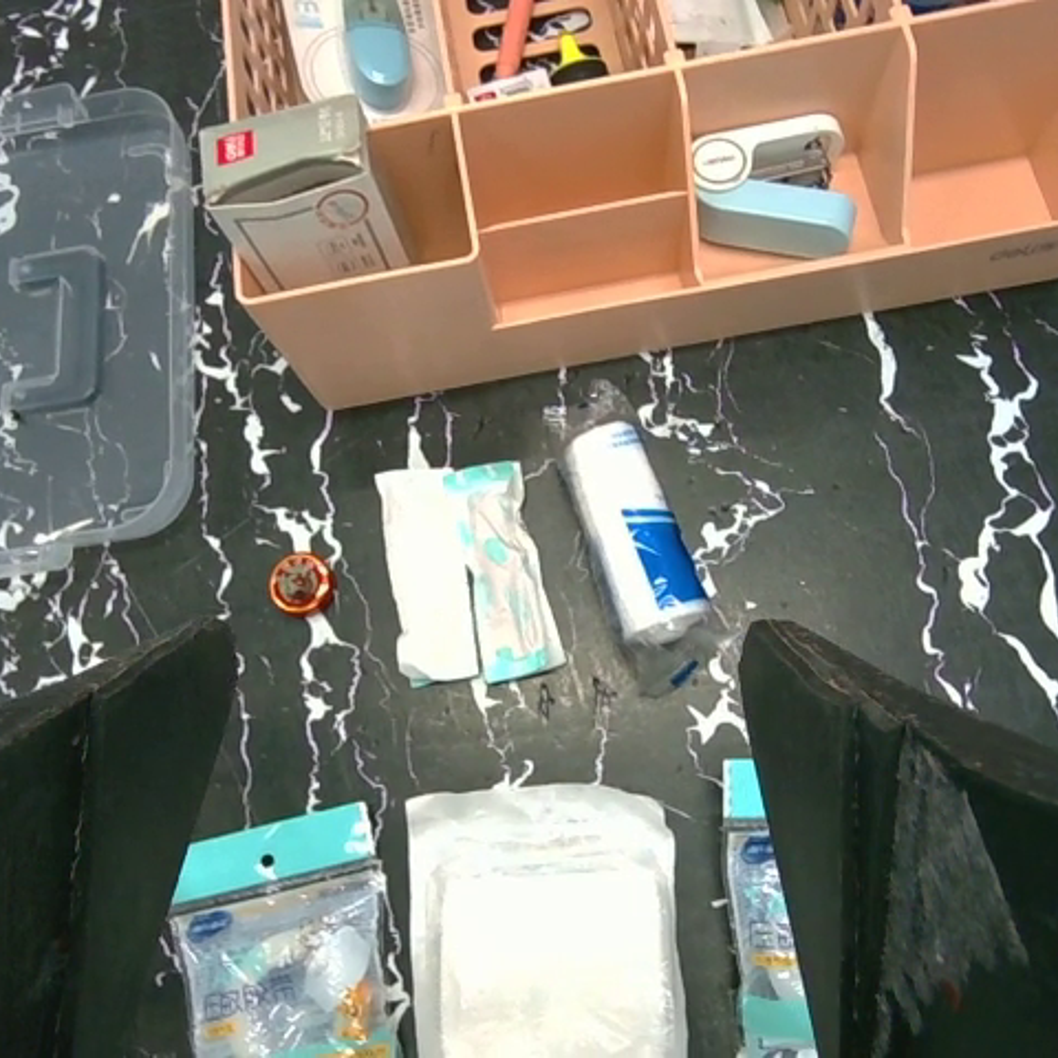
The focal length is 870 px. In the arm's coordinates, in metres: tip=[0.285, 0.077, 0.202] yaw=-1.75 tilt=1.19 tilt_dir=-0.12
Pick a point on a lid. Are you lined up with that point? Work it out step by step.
Lid: at (9, 236)
Going straight down, the gripper lands at: (570, 730)
Gap right in the picture ≈ -0.268 m
Gap up in the picture ≈ 0.236 m
Picture right, in the arm's axes = (cos(yaw), sin(yaw)) = (cos(-1.75), sin(-1.75)) = (-0.178, -0.984)
Picture up, in the arm's axes = (-sin(yaw), cos(yaw)) = (0.984, -0.178)
Move = gap right × picture right + gap up × picture up = -0.268 × (-0.178, -0.984) + 0.236 × (0.984, -0.178) = (0.280, 0.222) m
New position = tip + move = (0.285, 0.077) + (0.280, 0.222) = (0.565, 0.299) m
Distance to move = √(0.280² + 0.222²) = 0.357 m
Lined up (within 0.02 m)? 0.357 ≥ 0.02, so no
